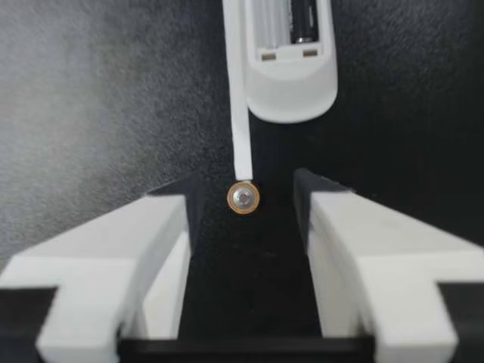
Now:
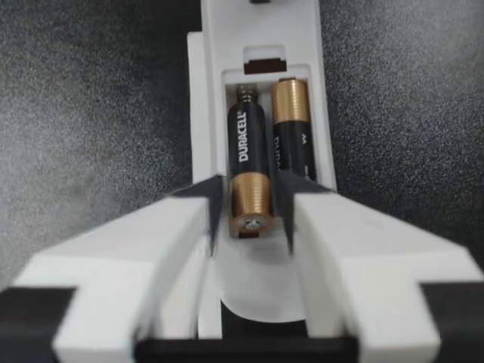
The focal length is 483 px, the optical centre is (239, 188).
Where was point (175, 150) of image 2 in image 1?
out of view
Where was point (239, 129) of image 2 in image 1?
out of view
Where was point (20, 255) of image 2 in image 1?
[100, 83]
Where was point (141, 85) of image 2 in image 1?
out of view
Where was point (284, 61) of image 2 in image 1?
out of view
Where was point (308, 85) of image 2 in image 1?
out of view
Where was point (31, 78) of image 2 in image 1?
out of view
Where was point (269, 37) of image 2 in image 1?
out of view
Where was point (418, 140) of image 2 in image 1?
out of view
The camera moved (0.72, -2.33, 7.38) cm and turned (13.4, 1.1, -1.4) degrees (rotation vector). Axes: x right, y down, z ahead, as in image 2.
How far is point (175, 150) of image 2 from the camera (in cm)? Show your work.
Match in image 1: out of view, so can't triangulate
Depth ≈ 19.7 cm
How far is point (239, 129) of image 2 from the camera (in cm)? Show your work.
Match in image 1: out of view, so can't triangulate
Depth ≈ 17.1 cm
